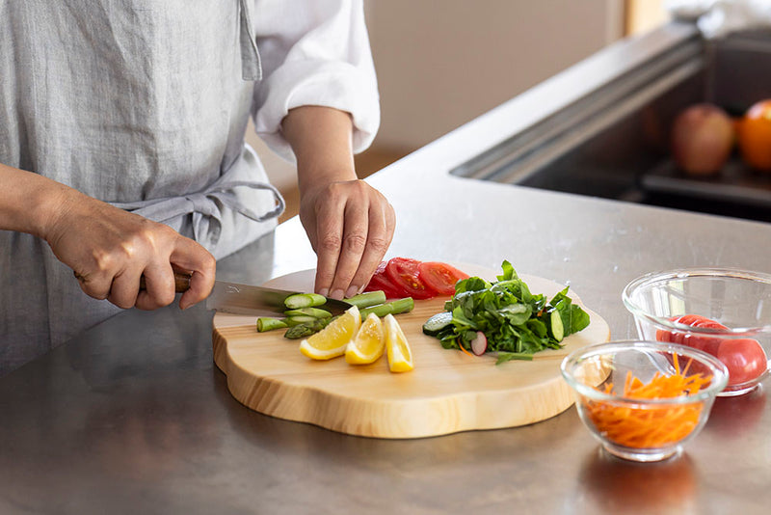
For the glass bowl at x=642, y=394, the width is 0.1 m.
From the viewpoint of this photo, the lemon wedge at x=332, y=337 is 1.2 m away.
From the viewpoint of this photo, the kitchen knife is 1.3 m away.
